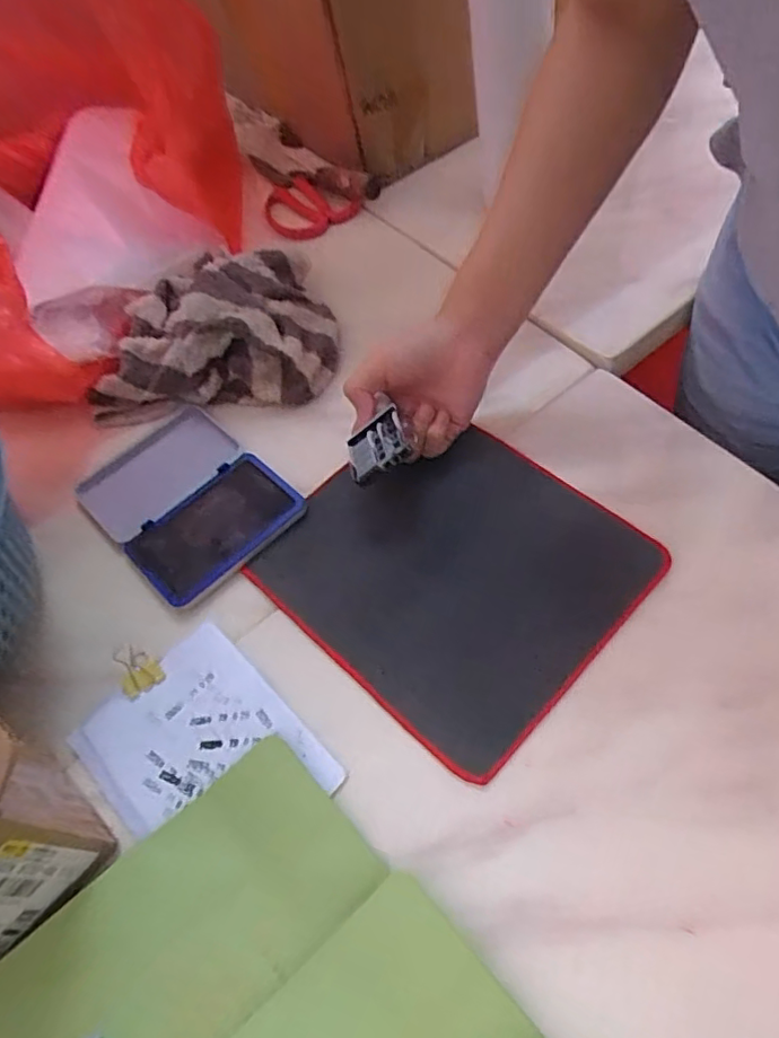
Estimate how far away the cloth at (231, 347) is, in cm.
58.6
